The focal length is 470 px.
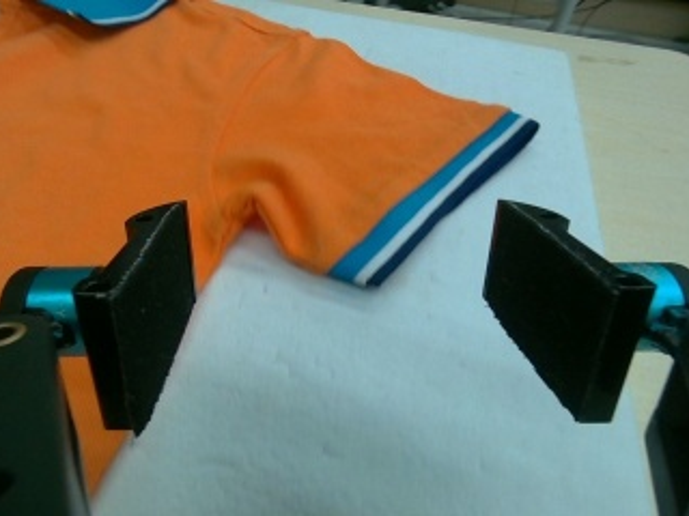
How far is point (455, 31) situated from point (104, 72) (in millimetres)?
238

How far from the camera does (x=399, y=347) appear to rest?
15.5 cm

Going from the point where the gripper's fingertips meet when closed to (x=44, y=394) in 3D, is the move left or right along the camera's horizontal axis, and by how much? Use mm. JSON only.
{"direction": "left", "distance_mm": 34}

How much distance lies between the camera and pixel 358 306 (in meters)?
0.164

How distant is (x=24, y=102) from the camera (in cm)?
21.8

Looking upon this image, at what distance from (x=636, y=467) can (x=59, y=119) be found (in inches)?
10.28

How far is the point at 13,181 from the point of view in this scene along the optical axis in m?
0.184

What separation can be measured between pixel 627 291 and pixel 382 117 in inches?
7.08

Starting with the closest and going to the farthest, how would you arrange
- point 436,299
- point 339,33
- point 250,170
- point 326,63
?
point 436,299
point 250,170
point 326,63
point 339,33

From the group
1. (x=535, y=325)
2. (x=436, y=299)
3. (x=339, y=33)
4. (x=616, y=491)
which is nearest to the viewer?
(x=535, y=325)

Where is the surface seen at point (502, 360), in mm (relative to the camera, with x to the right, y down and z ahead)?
(50, 33, 155)

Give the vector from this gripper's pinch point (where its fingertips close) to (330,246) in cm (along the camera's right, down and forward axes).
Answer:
(-0.4, -1.1, 5.6)

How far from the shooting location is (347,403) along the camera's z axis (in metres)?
0.139

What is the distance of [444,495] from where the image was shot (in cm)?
12.5

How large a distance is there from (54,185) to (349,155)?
0.127 meters

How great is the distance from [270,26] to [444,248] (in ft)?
0.662

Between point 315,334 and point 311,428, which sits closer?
point 311,428

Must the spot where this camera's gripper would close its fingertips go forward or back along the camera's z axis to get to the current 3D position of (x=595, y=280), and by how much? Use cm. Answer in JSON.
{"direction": "back", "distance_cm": 3.2}

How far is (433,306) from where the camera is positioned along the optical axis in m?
0.167

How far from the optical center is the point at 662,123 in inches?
12.10

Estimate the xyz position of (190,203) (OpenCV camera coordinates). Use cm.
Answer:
(-6.2, -2.2, 18.4)

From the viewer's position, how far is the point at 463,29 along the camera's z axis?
1.130 feet

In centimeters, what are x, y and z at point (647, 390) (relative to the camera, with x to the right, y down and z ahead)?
(9.5, 4.2, 15.7)

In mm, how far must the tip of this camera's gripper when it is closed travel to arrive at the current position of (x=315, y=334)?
46

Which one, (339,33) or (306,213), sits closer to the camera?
(306,213)

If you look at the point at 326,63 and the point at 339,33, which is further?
the point at 339,33

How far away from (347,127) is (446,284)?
0.318 ft
